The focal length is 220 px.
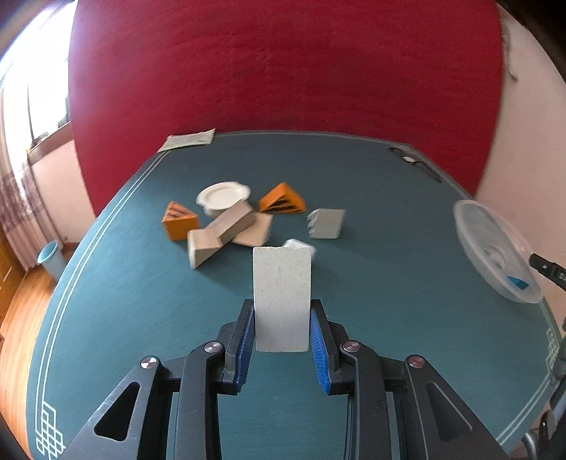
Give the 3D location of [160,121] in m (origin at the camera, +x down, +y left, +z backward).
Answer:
(-0.380, 0.372, -0.495)

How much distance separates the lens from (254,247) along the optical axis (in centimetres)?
10.9

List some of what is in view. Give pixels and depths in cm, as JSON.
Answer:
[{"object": "grey block", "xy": [327, 223], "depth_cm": 22.8}, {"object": "small white dish", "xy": [223, 194], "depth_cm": 27.0}, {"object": "pale rectangular block", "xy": [282, 297], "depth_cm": 11.0}, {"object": "red quilted cover", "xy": [283, 70], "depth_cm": 45.1}]

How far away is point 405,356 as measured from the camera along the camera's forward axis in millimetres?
147

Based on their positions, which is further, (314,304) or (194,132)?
(194,132)

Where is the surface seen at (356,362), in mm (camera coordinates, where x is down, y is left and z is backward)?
(40, -25, -65)

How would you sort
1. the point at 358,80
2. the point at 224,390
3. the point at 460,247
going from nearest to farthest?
the point at 224,390, the point at 460,247, the point at 358,80

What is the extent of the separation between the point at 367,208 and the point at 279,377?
0.820 feet

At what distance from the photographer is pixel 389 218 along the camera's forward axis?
0.924ft

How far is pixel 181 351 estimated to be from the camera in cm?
14.7

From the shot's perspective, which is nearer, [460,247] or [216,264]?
[216,264]

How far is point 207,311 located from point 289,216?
155 millimetres

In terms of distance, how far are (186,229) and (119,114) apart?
618 mm

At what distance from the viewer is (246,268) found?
213 millimetres

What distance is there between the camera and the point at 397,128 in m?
0.56

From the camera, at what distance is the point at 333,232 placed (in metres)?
0.24

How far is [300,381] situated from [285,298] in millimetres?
78

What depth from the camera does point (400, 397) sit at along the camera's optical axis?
0.183 ft
